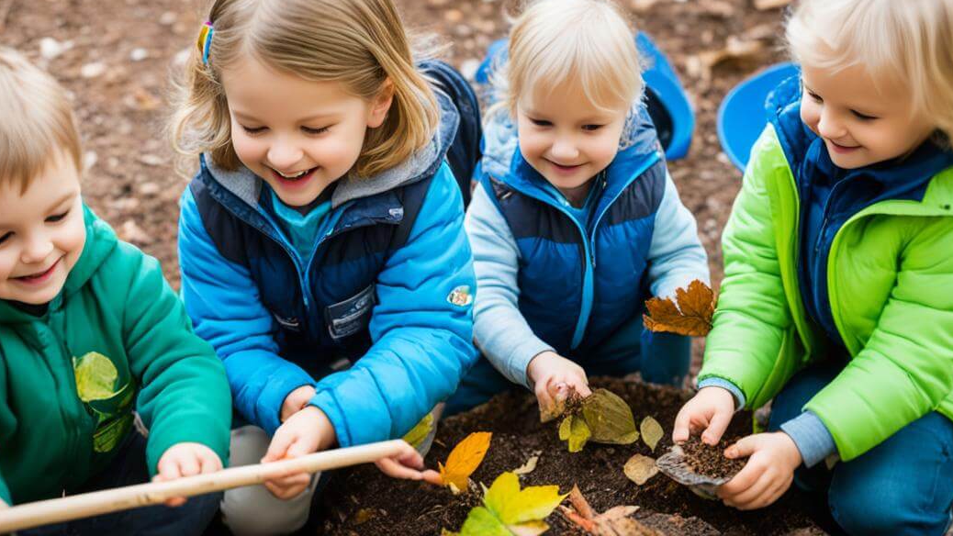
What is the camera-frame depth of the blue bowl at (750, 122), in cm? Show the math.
Opposite edges: (789, 62), (724, 153)
Physical size across the view ≈ 38.8 cm
Size in the image = √((789 − 724)² + (153 − 62)²) = 112 px
Focal length ≈ 950 px
Distance = focal length × physical size ÷ size in the image = 950 × 38.8 ÷ 112 = 329.1 cm
